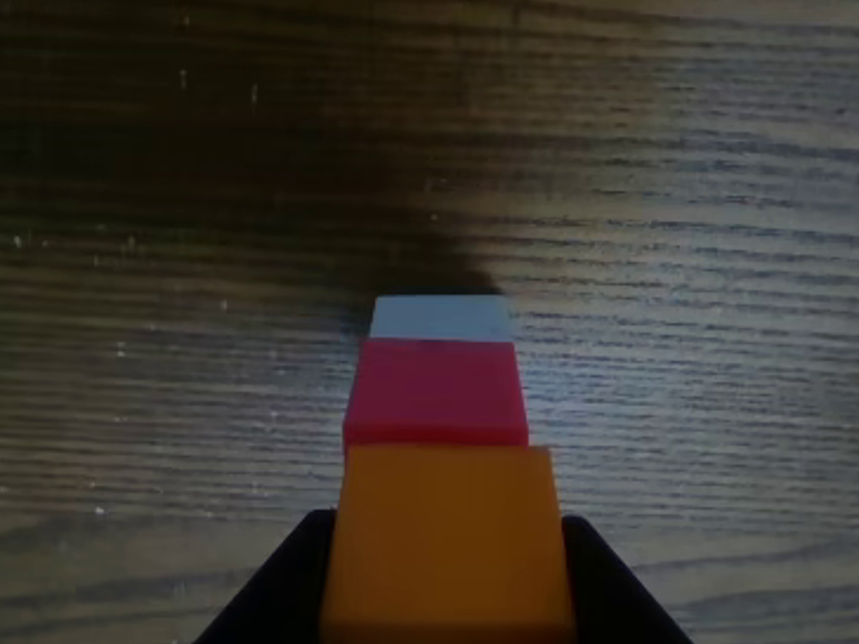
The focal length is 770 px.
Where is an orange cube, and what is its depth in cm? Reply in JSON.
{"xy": [444, 598], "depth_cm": 7.9}
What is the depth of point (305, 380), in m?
0.16
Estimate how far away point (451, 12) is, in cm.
13.6
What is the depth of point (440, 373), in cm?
12.1
